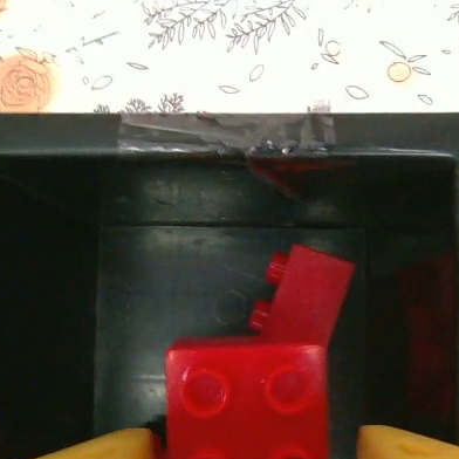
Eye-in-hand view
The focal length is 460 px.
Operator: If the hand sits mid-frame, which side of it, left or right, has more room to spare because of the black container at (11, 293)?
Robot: Right
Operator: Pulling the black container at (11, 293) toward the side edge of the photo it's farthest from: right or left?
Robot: Right
